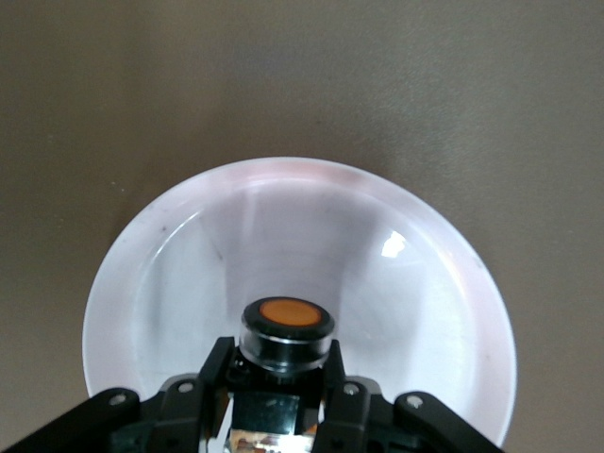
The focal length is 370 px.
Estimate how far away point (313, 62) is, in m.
0.15
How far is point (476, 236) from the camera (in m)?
0.16
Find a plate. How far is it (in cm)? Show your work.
Pixel: (322, 231)
Edges: (102, 264), (507, 314)
Apparent span = √((507 - 102)² + (314 - 264)²) = 408 px
Actual span ≈ 17.2 cm
Depth = focal length · actual span / apparent span = 370 · 17.2 / 408 = 15.6 cm
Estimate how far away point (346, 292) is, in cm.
16.1
